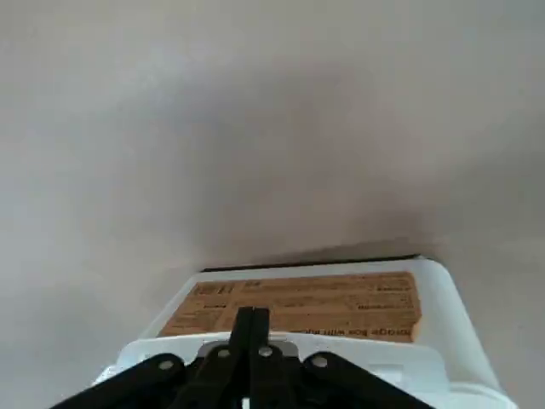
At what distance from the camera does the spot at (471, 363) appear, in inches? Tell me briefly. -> 5.5 inches.
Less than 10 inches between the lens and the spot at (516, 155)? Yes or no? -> yes
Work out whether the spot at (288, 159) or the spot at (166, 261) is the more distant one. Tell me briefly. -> The more distant is the spot at (166, 261).
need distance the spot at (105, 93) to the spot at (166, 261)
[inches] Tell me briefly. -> Around 5.5 inches.
